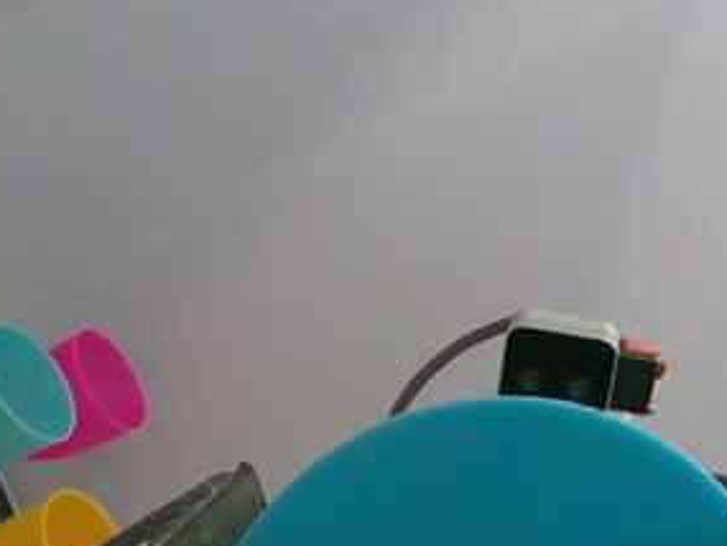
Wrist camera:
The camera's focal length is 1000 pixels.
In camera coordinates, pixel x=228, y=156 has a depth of 91.2 centimeters.
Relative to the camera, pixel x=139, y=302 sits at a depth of 91.5 centimeters.
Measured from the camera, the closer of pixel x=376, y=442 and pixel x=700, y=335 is pixel x=376, y=442.
